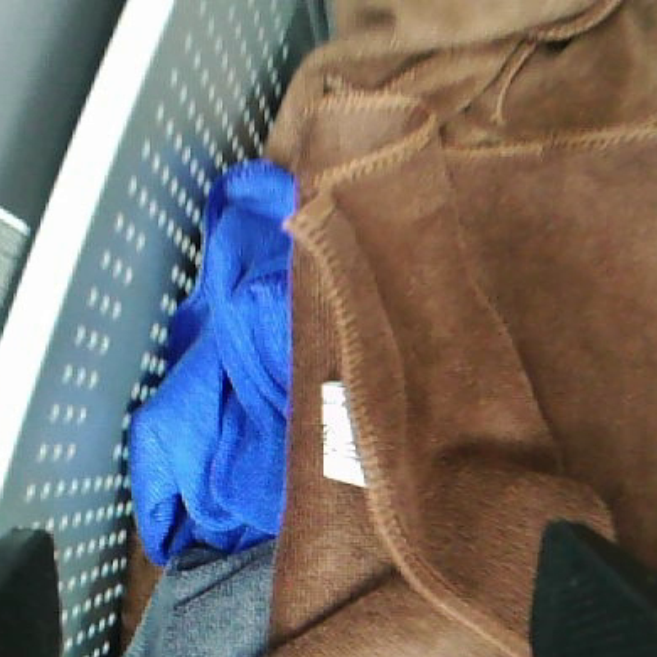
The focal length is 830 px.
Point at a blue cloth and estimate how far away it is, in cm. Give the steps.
Pixel: (229, 386)
Edge pixels: (202, 544), (224, 172)
Size in pixels = sqrt((224 - 202)**2 + (544 - 172)**2) = 373 px
Physical size ~ 12.5 cm
Distance from the camera = focal length * physical size / size in pixels = 830 * 12.5 / 373 = 27.8 cm
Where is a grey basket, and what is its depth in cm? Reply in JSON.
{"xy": [120, 337], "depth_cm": 23.8}
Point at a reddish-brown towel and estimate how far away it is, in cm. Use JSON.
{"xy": [566, 337], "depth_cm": 25.8}
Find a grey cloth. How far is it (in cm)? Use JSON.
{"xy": [189, 632], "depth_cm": 25.6}
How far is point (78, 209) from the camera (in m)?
0.196
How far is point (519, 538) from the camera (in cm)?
21.7
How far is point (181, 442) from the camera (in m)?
0.263
